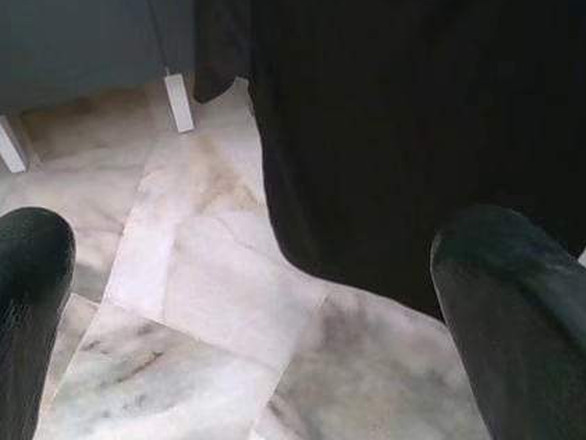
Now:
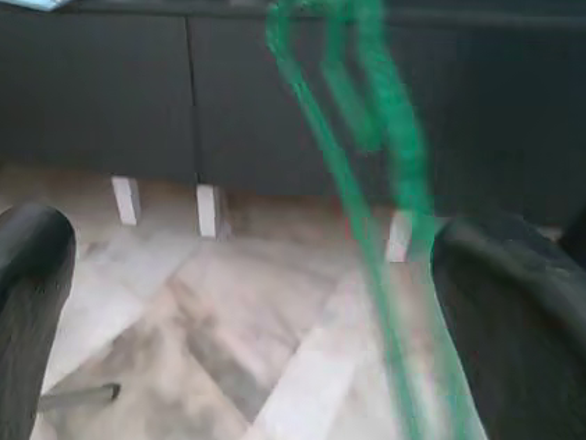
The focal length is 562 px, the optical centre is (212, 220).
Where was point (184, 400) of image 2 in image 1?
hidden
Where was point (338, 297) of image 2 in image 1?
[148, 177]
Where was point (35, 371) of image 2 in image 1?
on the gripper
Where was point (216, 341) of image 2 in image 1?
hidden
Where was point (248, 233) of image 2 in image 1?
[55, 155]
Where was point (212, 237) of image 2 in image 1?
[23, 170]
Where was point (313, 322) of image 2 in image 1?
[132, 205]
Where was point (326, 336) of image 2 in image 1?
[145, 211]
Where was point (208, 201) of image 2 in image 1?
[1, 137]
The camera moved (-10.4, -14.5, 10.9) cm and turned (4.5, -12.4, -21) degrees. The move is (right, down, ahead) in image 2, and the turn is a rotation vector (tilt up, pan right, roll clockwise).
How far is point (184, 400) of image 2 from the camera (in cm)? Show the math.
Same point in image 1: hidden, so can't triangulate
Estimated depth ≈ 94.2 cm
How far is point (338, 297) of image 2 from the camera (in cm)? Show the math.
Same point in image 1: (148, 177)
Lens distortion: small
Without the rotation = (148, 177) rotated by (-4.5, 12.4, 21) degrees = (279, 222)
Disparity in y = 222 − 297 = -75 px
Pixels from centre = 222 − 220 = 2 px
Depth = (focal length × move down − pixels from centre × move ahead) ÷ disparity = (562 × (-14.5) − 2 × 10.9) ÷ (-75) = (-8149 − 21.8) ÷ (-75) = -8170.8 ÷ (-75) = 108.9 cm
